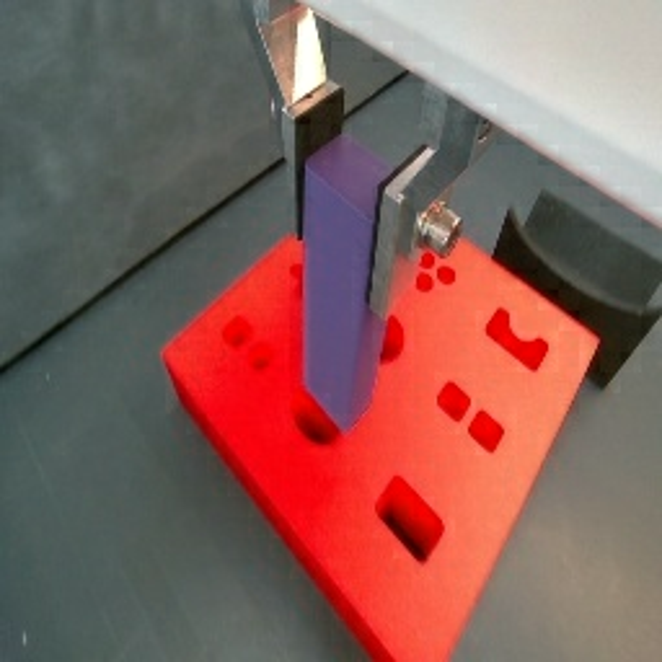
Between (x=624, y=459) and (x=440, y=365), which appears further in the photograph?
(x=624, y=459)

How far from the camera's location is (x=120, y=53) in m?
0.37

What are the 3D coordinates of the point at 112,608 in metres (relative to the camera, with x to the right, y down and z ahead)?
(-0.133, 0.130, 0.253)

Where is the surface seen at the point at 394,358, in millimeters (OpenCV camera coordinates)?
(55, 14, 315)

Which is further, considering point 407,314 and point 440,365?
point 407,314

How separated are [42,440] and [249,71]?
0.34 meters

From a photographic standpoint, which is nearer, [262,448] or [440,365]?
[262,448]

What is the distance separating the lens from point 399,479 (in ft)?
0.81

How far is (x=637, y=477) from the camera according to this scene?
0.30m

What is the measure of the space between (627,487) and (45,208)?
0.49 metres

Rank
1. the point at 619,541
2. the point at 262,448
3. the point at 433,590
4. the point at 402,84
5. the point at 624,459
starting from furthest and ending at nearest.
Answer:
the point at 402,84
the point at 624,459
the point at 619,541
the point at 262,448
the point at 433,590

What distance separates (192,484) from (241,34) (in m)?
0.36

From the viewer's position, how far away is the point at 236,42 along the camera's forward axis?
0.43 m

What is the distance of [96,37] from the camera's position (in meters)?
0.36

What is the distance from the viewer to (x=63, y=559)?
0.875 feet

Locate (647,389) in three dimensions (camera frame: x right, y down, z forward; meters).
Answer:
(0.268, 0.034, 0.331)

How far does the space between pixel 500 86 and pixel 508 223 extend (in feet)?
0.96

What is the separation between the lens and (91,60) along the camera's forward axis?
361 millimetres

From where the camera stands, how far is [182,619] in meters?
0.25

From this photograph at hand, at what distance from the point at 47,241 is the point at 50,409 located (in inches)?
4.33

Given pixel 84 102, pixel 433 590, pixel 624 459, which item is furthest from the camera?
pixel 84 102

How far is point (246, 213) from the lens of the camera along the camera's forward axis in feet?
1.41

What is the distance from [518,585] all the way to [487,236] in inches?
10.06
